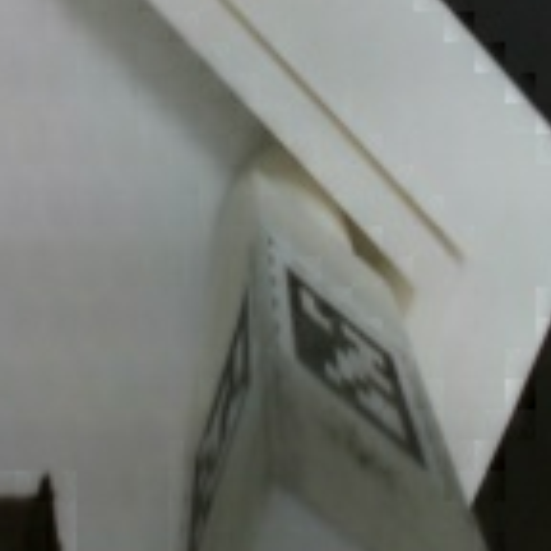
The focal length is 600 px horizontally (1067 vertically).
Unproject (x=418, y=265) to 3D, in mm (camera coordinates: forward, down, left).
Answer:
(125, -1, -30)

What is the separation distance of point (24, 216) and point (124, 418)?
38 millimetres

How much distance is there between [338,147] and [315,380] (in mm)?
44

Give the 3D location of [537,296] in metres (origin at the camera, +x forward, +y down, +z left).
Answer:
(0.127, 0.002, -0.054)

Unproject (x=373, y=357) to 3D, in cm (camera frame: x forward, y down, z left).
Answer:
(10.1, 0.8, -1.6)

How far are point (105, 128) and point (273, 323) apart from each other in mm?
78

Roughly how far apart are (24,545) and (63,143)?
0.079 metres

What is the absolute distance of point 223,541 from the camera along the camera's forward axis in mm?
71

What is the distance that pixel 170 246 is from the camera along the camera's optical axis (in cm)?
14.9

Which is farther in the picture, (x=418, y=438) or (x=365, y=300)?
(x=365, y=300)

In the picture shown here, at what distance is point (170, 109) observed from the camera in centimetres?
14.3

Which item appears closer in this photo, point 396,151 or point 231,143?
point 396,151

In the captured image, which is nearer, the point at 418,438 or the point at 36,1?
the point at 418,438

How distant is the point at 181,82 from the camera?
0.142 meters

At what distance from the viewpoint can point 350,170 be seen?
0.396 feet

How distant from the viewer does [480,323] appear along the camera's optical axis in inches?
5.04

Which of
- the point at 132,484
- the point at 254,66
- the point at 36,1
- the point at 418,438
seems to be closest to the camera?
the point at 418,438

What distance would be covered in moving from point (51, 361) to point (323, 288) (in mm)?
82

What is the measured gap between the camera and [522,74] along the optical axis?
146mm

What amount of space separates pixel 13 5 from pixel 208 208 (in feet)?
0.170

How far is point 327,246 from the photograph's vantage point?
0.401 feet

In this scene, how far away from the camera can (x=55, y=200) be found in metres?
0.146

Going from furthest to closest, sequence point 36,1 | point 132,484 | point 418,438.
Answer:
point 132,484
point 36,1
point 418,438
